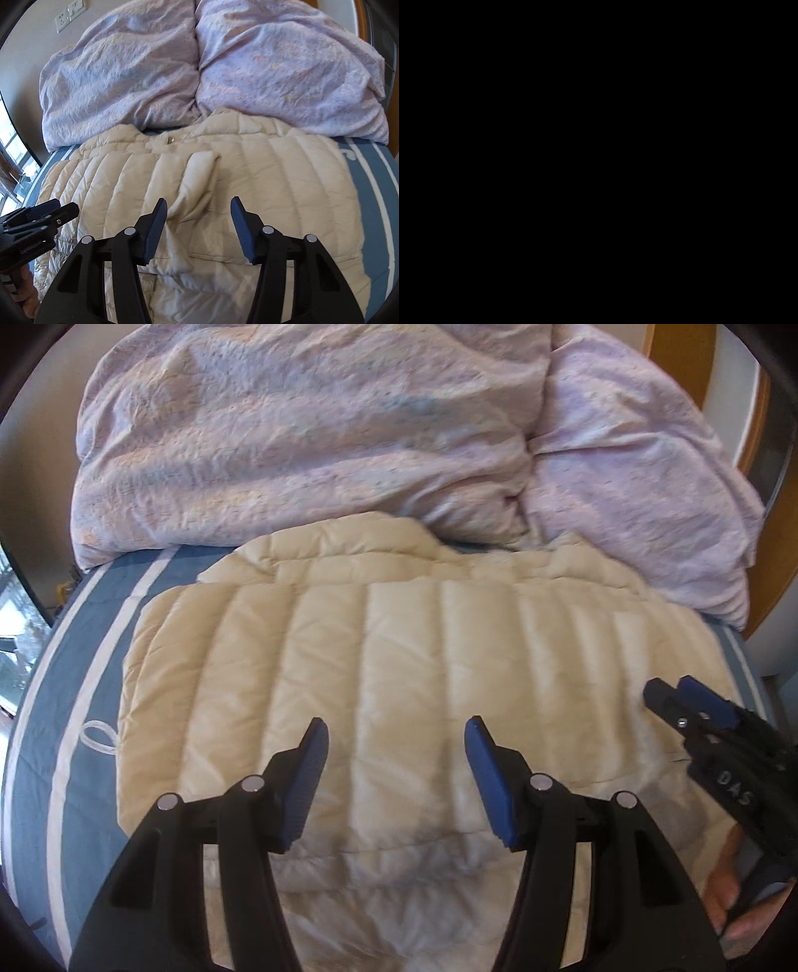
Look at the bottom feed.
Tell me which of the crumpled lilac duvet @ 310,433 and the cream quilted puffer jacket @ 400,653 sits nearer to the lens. The nearer one is the cream quilted puffer jacket.
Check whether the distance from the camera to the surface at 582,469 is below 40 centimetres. Yes.
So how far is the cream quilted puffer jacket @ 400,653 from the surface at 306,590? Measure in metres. Estimated: 0.081 metres.
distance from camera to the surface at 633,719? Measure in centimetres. Close to 15.7 centimetres.
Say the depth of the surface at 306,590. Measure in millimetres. 201 millimetres.
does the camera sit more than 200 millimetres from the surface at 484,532 Yes.
